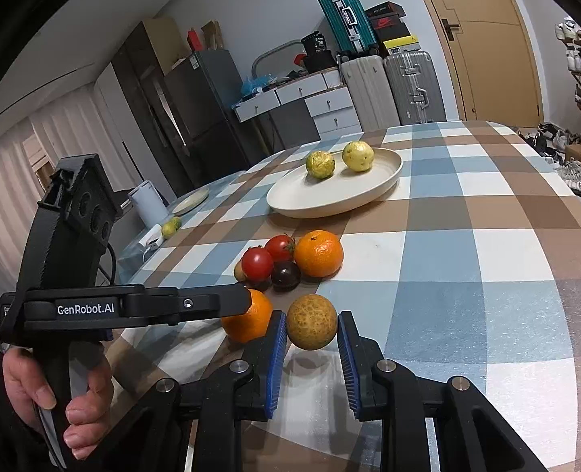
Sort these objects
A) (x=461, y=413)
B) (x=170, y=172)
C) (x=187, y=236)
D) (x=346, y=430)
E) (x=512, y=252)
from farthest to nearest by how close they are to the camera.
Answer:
(x=170, y=172) > (x=187, y=236) > (x=512, y=252) > (x=346, y=430) > (x=461, y=413)

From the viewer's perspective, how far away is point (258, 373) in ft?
0.223

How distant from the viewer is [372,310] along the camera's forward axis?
6.39 inches

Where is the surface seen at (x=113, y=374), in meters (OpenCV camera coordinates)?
(-0.221, 0.158, 0.207)

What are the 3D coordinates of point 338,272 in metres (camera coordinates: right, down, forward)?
(0.041, 0.031, 0.208)

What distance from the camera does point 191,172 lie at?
2833mm

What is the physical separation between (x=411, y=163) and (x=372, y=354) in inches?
13.69

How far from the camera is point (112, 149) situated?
2824 millimetres

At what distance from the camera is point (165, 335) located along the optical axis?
229mm

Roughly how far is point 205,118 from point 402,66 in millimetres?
1835

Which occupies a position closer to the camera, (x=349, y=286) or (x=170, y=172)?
(x=349, y=286)

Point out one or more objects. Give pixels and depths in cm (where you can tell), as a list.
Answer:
- small rough tan fruit (311, 317): 10.4 cm
- side table (220, 187)

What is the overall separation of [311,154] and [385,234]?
0.211m

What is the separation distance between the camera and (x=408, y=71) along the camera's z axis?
1343 millimetres

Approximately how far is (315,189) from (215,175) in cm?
254.2

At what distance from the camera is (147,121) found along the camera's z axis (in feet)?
8.323

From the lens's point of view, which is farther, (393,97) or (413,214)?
(393,97)

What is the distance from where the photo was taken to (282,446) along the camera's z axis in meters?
0.103
